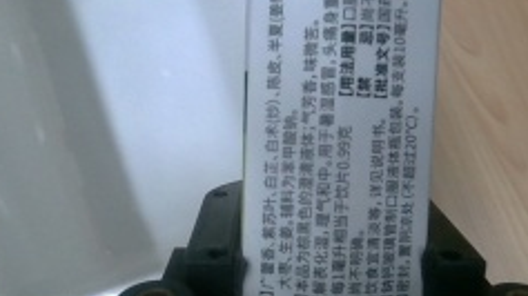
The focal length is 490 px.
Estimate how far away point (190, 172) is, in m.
0.31
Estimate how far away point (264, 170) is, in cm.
7.9
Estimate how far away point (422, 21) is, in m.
0.08
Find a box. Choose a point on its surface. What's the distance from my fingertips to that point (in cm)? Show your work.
Where the fingertips would meet: at (302, 228), depth: about 11.2 cm
Box: at (339, 101), depth: about 7.7 cm
Forward = object depth - fingertip depth = 7.7 - 11.2 = -3.5 cm
Right of the fingertips: about 0.3 cm
Down from the fingertips: about -2.2 cm
Straight-line distance = sqrt(forward^2 + right^2 + down^2) = sqrt((-3.5)^2 + 0.3^2 + (-2.2)^2) = 4.1 cm
